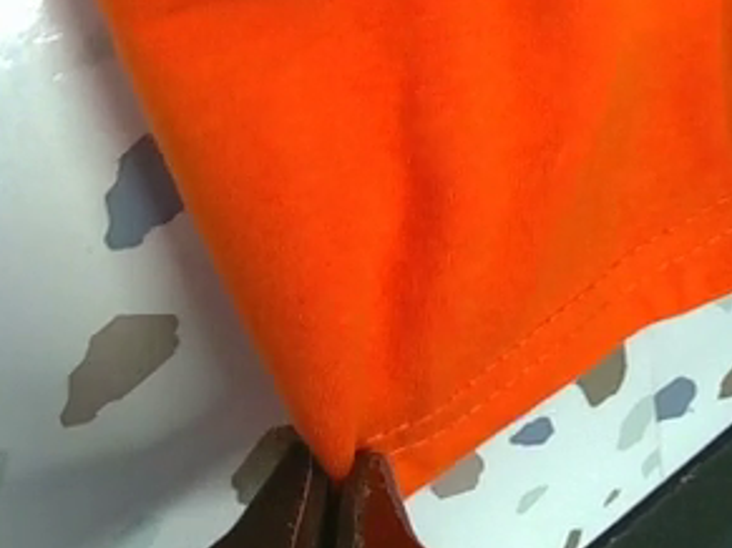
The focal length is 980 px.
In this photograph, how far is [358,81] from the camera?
13.9cm

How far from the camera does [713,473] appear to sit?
0.249 metres

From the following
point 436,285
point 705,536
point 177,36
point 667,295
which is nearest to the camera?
point 177,36

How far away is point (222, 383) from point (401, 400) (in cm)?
2.9

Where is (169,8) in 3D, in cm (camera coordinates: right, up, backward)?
(-2.4, 3.2, -12.0)

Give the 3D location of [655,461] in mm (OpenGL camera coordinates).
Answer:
(70, -46, -235)

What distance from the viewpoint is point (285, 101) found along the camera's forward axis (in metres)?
0.132

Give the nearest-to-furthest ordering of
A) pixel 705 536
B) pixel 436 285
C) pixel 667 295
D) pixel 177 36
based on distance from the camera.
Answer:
pixel 177 36, pixel 436 285, pixel 667 295, pixel 705 536

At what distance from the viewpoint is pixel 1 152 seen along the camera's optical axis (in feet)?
0.393

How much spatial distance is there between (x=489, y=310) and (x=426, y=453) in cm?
2.8

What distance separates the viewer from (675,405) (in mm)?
230

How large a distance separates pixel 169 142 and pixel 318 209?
0.078 ft

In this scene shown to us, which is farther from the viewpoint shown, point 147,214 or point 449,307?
point 449,307

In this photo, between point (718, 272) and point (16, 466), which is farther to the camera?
point (718, 272)

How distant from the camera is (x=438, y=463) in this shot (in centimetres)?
17.5

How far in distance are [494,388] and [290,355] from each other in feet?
0.160

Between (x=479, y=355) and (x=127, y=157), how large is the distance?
0.071 metres

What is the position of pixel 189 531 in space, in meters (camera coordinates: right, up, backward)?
(-0.029, -0.042, -0.160)

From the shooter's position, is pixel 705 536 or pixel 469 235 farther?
pixel 705 536

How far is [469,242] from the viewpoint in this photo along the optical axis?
0.156 m

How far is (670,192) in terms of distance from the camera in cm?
18.7

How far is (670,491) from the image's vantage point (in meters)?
0.243

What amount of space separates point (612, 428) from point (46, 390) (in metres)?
0.131
